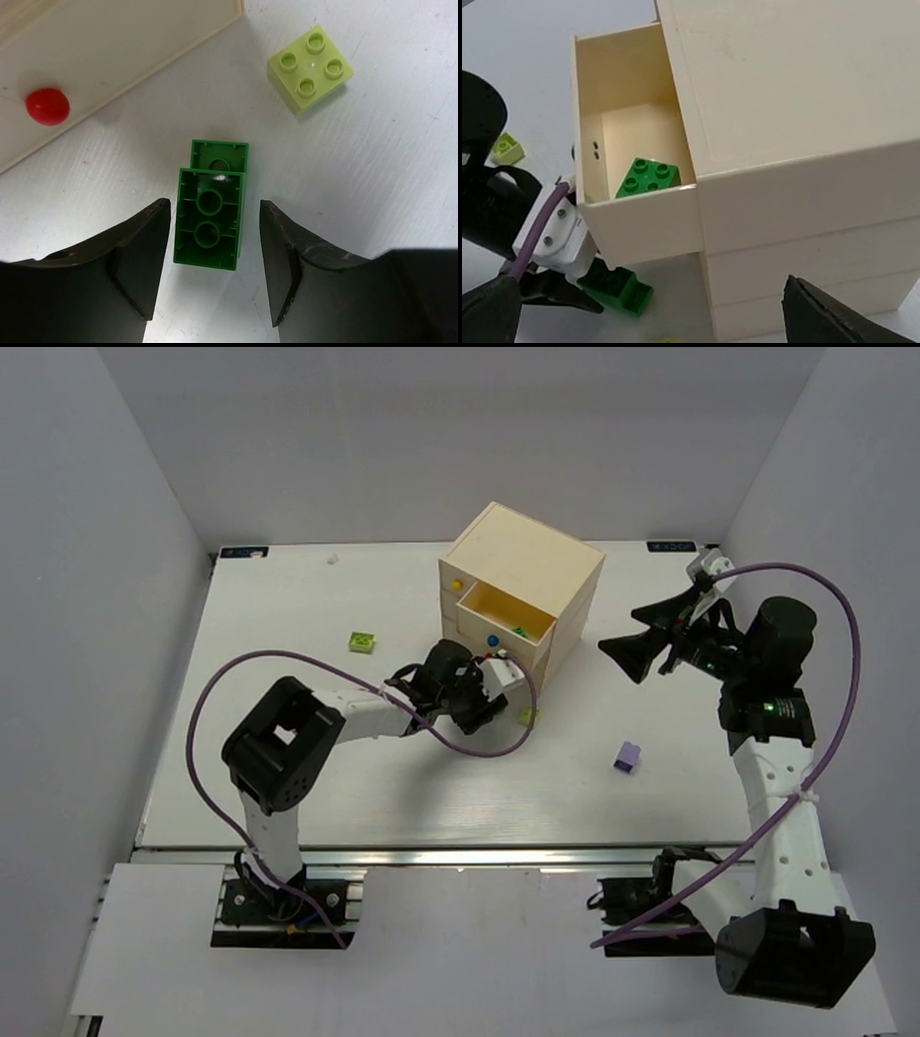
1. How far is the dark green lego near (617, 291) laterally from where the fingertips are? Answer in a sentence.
It comes to 4.5 centimetres left.
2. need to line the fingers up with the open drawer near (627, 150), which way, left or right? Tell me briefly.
Left, that's it.
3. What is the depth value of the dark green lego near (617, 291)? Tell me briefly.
Close to 46.0 centimetres.
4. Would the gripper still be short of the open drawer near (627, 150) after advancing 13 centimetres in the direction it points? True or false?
true
